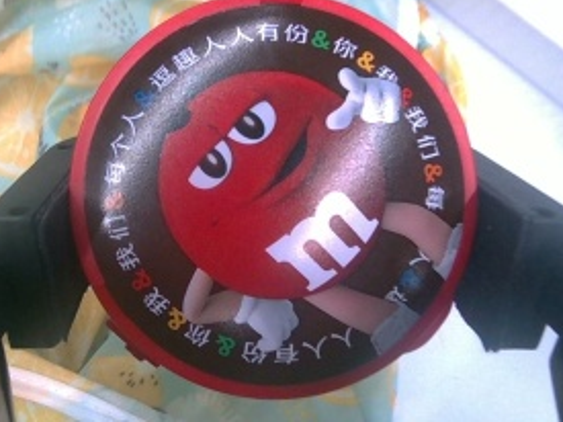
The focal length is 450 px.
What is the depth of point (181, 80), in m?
0.08
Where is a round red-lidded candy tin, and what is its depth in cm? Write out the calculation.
Location: (273, 185)
Opposite edges: (72, 194), (473, 194)
Span in pixels = 473 - 72 = 401 px
Physical span ≈ 7.3 cm
Depth = focal length · physical span / span in pixels = 450 · 7.3 / 401 = 8.2 cm
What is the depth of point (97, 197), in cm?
8.0
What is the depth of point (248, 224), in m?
0.08
